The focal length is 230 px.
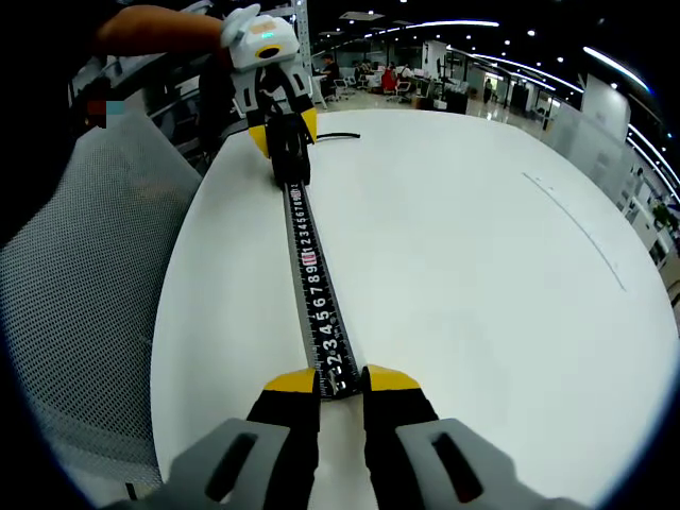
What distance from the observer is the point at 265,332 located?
0.15 m

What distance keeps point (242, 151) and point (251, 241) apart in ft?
0.96

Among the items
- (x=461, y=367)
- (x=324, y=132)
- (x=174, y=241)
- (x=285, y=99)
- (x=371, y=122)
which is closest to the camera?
(x=461, y=367)

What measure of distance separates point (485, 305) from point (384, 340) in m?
0.09

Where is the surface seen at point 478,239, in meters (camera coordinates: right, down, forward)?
(0.139, -0.024, 0.200)

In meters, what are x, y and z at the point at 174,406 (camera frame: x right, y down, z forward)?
(-0.125, 0.106, 0.105)

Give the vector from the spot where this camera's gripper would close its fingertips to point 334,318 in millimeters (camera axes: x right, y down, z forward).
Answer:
(-10, -27, 13)

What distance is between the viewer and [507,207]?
0.779 ft

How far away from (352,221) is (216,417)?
0.21 meters

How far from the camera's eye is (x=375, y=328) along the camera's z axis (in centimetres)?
14.8

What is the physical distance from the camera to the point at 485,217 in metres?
0.22

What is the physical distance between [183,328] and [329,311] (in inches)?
5.00

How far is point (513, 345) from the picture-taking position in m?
0.13

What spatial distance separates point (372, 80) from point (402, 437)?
5.76m

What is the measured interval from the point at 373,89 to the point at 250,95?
5475 millimetres

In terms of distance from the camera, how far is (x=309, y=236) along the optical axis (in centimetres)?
19.2

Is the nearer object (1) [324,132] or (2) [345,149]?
(2) [345,149]

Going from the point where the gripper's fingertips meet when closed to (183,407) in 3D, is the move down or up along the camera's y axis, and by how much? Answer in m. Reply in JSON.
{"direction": "down", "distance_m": 0.043}

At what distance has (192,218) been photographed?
0.803 feet

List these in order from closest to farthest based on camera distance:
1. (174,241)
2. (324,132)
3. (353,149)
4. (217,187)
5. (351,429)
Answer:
1. (351,429)
2. (174,241)
3. (217,187)
4. (353,149)
5. (324,132)

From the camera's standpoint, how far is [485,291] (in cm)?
16.1

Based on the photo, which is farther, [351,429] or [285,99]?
[285,99]

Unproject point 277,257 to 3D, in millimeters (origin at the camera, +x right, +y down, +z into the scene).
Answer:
(-57, -5, 193)

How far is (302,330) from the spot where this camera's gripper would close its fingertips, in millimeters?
41

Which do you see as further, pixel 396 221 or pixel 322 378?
pixel 396 221

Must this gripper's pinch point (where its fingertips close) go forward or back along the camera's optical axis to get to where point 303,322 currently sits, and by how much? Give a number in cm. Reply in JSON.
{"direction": "forward", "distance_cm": 2.0}

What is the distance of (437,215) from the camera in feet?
0.74
